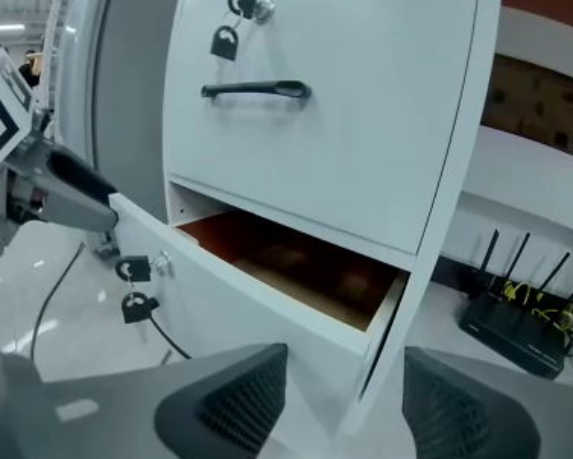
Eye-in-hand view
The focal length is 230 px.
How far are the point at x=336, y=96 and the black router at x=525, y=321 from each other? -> 0.613 m
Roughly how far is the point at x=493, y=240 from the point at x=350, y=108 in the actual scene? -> 0.530 m
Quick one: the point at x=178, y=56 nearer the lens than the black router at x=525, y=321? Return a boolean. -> true
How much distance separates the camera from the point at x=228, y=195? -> 0.218 m
